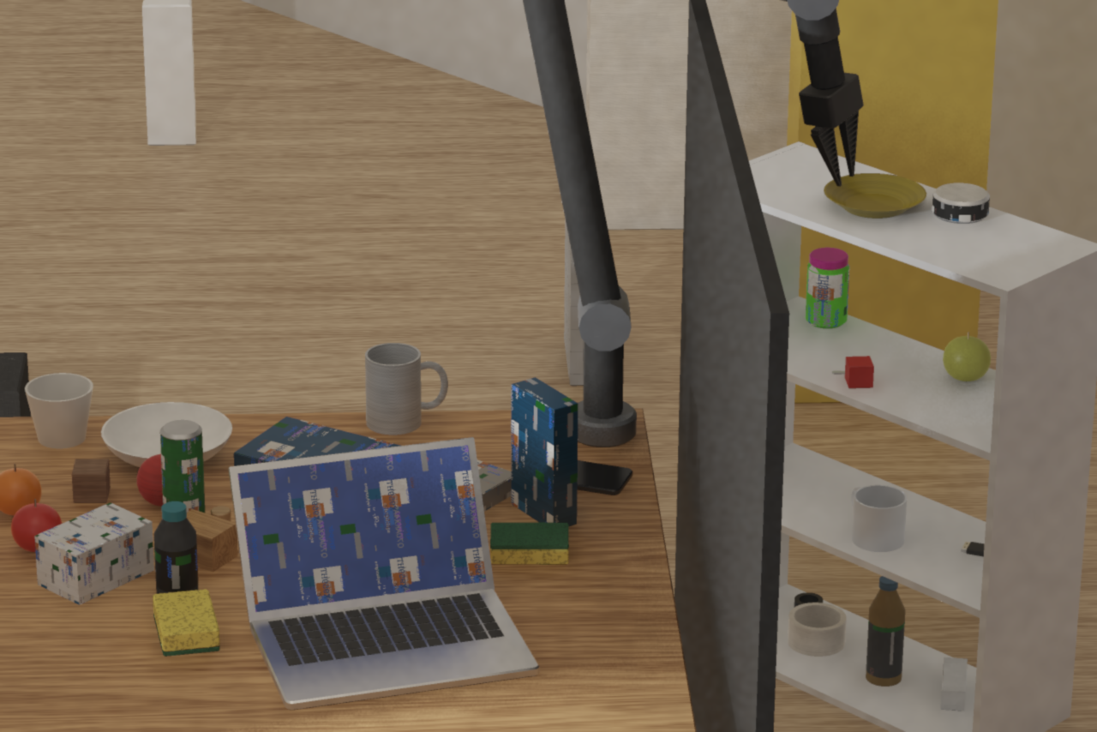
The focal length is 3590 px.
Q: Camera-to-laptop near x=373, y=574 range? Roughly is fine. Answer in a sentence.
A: I'd say 4.4 m.
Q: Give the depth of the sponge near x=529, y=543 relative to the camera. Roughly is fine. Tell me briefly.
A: Roughly 4.5 m.
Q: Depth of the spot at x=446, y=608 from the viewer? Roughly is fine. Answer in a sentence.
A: It's roughly 4.3 m from the lens.
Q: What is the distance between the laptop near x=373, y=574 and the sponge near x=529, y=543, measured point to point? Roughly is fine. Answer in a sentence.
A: The distance is about 0.2 m.
